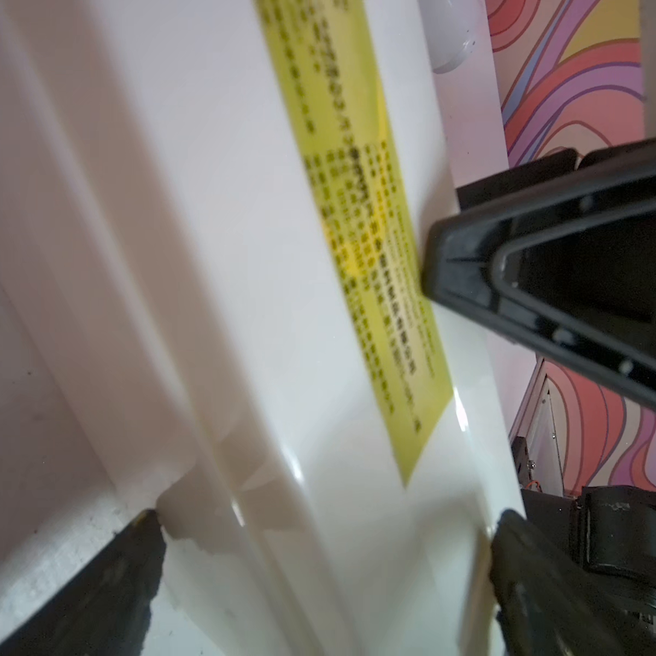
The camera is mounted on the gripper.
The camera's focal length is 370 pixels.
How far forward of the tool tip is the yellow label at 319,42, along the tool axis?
0.3 in
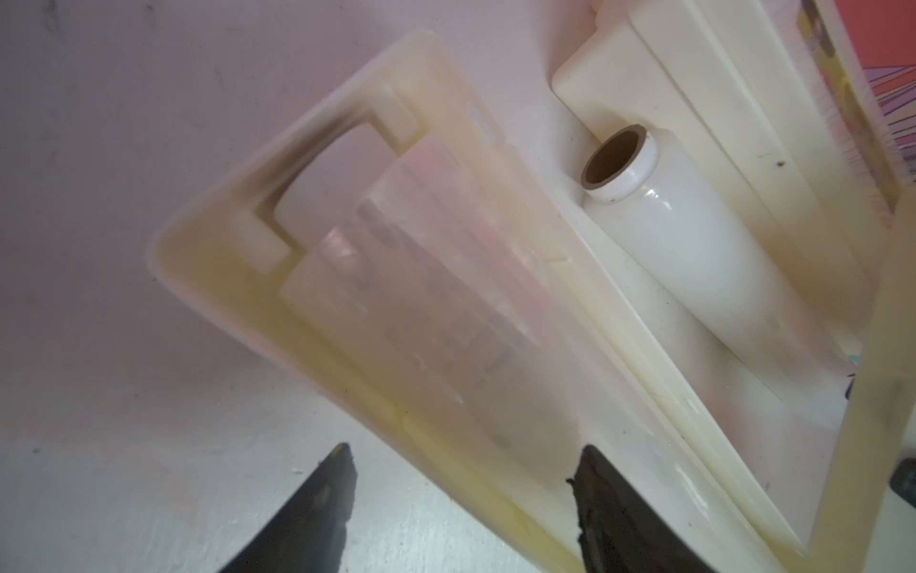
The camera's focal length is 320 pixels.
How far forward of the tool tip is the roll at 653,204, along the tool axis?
4.0 in
